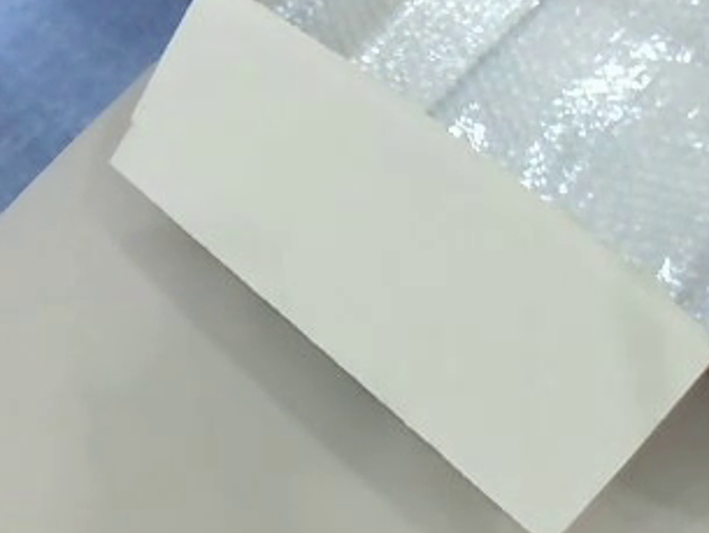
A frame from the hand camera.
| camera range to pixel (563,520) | 38.3 centimeters |
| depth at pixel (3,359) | 50.3 centimeters |
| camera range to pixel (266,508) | 45.2 centimeters |
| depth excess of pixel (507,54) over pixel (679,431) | 9.1 centimeters |
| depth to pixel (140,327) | 49.9 centimeters |
